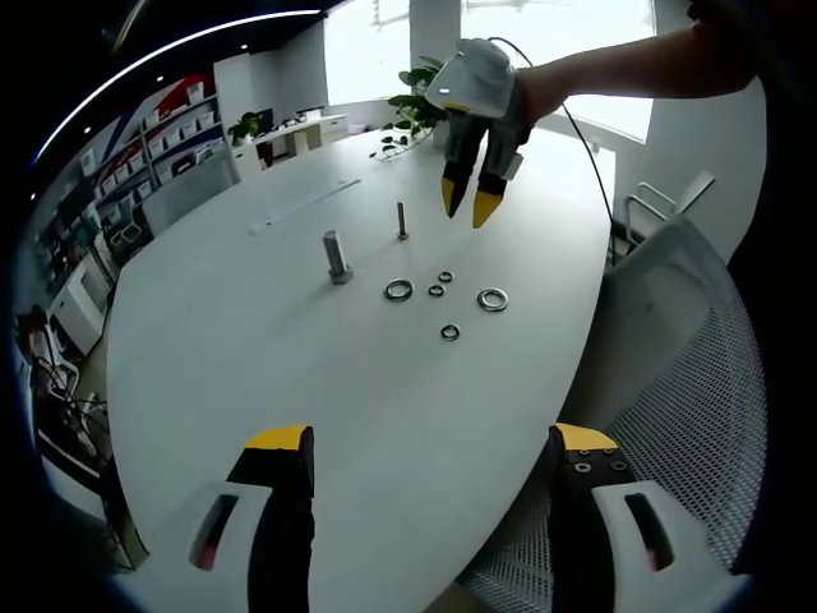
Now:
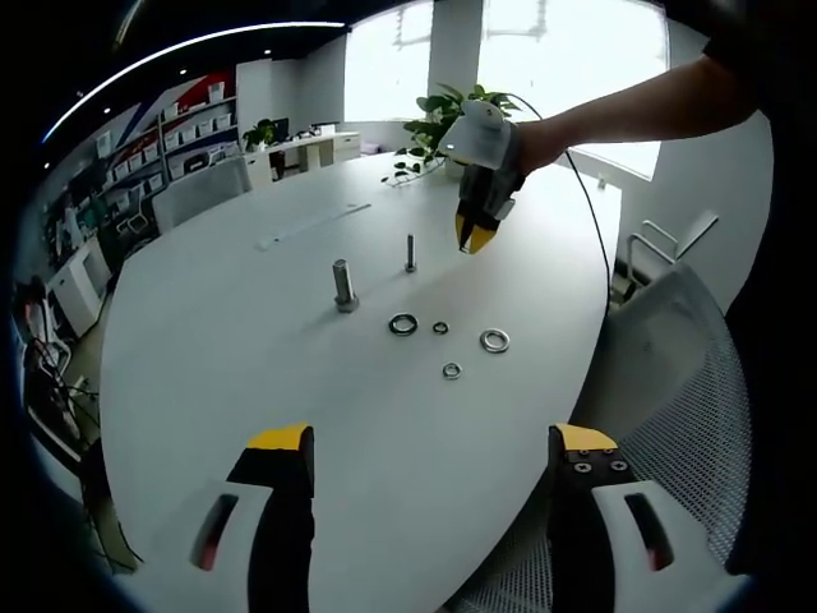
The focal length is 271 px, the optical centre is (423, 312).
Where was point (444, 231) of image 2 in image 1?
[434, 198]
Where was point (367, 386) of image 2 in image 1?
[364, 354]
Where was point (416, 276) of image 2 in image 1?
[409, 242]
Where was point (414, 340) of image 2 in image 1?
[410, 304]
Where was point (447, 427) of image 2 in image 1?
[448, 389]
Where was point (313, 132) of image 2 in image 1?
[298, 119]
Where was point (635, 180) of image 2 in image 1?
[628, 143]
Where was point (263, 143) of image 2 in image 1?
[249, 136]
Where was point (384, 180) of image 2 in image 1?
[373, 155]
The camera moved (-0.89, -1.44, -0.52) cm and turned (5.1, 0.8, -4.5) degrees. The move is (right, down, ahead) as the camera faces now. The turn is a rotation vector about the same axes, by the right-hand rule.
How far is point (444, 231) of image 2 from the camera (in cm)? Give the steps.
Same point in image 1: (434, 198)
Lens distortion: small
Without the rotation = (434, 198) rotated by (-5.1, -0.8, 4.5) degrees = (438, 226)
Parallax in x = 438 - 444 = -6 px, too small to triangulate
Estimated depth: about 52.1 cm
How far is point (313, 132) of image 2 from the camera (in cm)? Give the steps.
Same point in image 1: (298, 119)
Lens distortion: too large to triangulate
Estimated depth: about 245.5 cm
